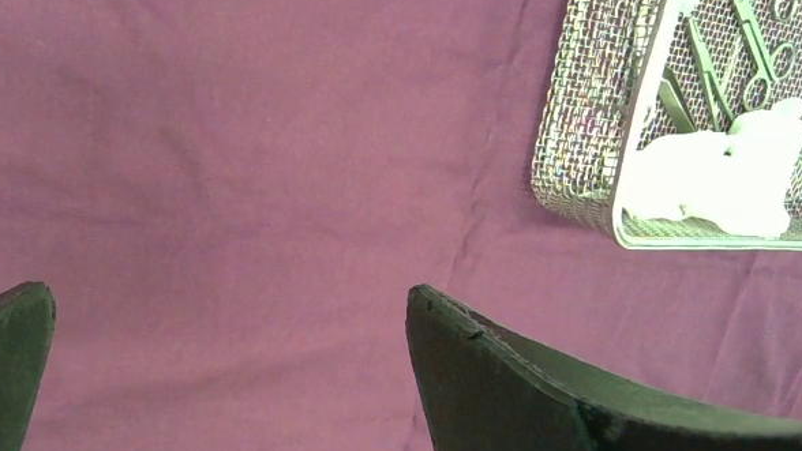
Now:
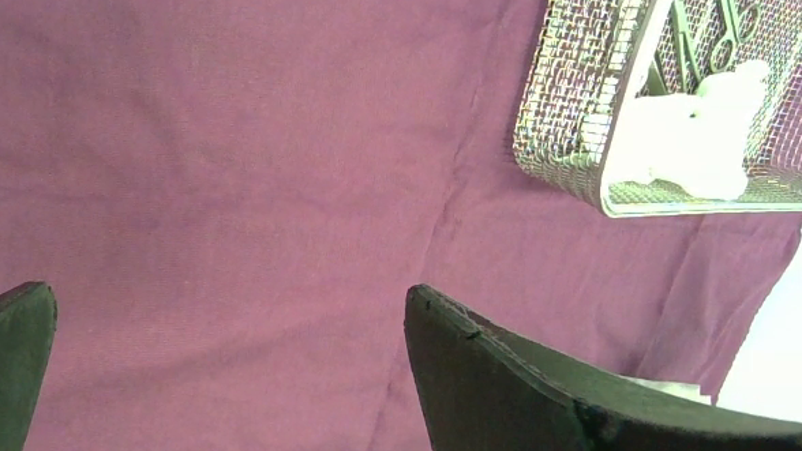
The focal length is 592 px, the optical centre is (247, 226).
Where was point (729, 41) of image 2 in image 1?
[762, 80]
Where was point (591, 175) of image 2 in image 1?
[604, 206]
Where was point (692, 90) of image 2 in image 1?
[724, 129]
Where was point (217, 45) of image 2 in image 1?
[236, 87]
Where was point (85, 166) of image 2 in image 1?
[117, 193]
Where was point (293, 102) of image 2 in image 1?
[309, 138]
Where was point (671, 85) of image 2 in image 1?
[701, 123]
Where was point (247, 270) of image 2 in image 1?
[267, 294]
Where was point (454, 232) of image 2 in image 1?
[475, 265]
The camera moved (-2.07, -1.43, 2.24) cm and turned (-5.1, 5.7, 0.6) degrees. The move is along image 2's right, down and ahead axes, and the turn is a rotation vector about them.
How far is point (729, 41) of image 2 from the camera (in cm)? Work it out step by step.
Match in image 1: (762, 80)
Lens distortion: too large to triangulate
Depth ~ 42.1 cm
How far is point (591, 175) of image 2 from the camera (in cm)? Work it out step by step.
Match in image 1: (604, 206)
Lens distortion: small
Corrected for the turn = (604, 206) rotated by (5.1, -5.7, -0.6) degrees = (530, 152)
Parallax in x = 530 - 591 = -61 px
Pixels from centre = 530 - 247 = 283 px
Depth = (focal length * move right - pixels from centre * move ahead) / parallax = (592 * (-2.07) - 283 * 2.24) / (-61) = (-1225.44 - 633.92) / (-61) = -1859.36 / (-61) = 30.5 cm
